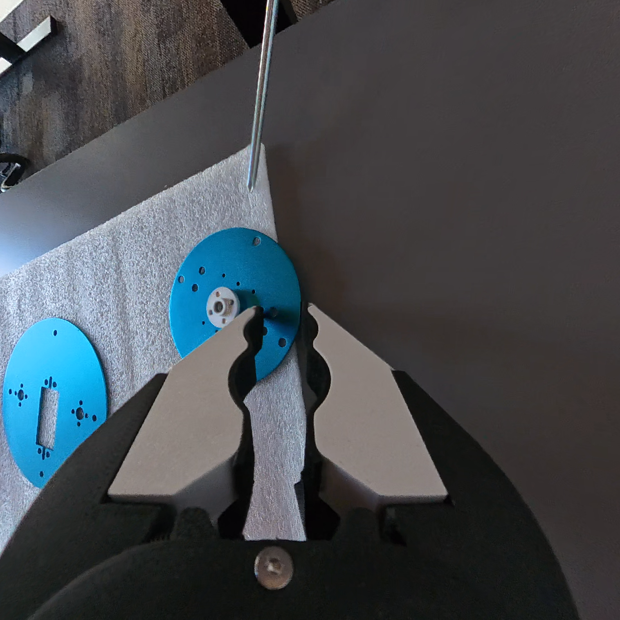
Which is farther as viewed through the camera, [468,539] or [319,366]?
[319,366]

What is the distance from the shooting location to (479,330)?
0.13m

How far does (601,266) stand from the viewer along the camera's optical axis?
121 mm

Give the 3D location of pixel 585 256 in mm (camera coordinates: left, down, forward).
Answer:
(-93, -17, 122)

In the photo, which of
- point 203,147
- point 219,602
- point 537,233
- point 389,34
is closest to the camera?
point 219,602

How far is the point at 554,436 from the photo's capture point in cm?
11.8

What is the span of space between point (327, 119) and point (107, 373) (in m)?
0.19

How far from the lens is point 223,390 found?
3.35 inches

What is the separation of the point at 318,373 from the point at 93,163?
0.754 feet

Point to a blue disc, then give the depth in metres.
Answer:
(214, 260), 0.171 metres

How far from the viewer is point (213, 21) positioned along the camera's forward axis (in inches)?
45.03

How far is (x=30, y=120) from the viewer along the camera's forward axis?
4.926ft

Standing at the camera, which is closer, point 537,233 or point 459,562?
point 459,562

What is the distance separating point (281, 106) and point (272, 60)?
26 mm

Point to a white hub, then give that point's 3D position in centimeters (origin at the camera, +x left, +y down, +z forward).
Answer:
(223,306), at (4.4, -0.1, 16.2)

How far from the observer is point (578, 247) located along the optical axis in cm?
12.3

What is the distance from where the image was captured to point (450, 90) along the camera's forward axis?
14.5 cm

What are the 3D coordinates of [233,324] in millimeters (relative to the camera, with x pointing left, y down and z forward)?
(28, 6, 115)

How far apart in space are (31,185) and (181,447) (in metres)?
0.29

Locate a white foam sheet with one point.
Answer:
[129,265]
